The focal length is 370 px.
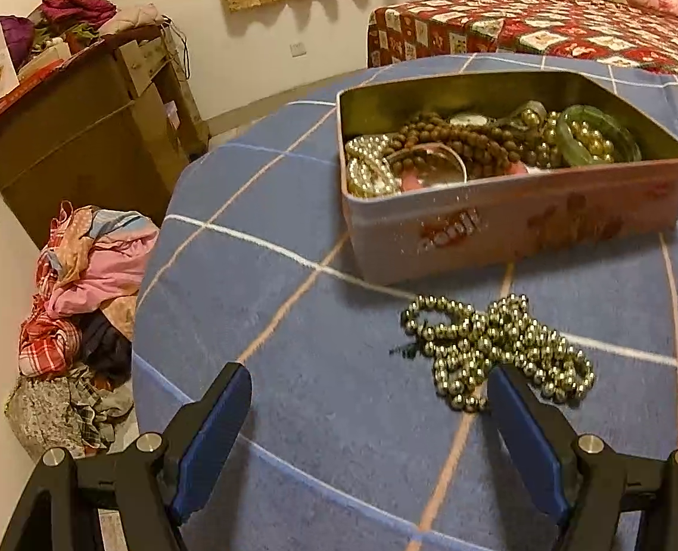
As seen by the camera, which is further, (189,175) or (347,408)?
(189,175)

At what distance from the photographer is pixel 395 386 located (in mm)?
133

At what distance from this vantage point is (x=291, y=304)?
0.17m

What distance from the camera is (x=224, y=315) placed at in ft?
0.56

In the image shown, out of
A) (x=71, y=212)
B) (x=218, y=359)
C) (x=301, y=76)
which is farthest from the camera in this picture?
(x=301, y=76)

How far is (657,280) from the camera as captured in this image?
0.434ft

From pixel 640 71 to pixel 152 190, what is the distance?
48.02 inches

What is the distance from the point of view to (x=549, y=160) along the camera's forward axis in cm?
20.8

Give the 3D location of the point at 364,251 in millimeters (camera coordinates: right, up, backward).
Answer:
(11, 11, -162)

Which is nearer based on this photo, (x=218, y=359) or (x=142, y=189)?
(x=218, y=359)

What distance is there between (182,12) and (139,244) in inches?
59.65

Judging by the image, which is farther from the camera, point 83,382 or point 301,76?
point 301,76

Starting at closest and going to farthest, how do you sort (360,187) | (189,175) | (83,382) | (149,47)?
(360,187)
(189,175)
(83,382)
(149,47)

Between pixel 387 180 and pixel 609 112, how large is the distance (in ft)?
0.60

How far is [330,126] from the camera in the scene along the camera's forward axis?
29.9 cm

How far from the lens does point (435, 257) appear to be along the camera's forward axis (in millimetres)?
161

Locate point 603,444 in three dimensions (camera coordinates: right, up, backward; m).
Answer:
(0.061, -0.040, -0.062)

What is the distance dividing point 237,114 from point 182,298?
2197 mm

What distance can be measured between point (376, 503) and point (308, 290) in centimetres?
10.3

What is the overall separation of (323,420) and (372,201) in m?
0.09

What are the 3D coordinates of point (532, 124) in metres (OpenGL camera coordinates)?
(0.128, 0.101, -0.205)

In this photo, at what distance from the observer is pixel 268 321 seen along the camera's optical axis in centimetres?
16.4

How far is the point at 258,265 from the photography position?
7.58 inches
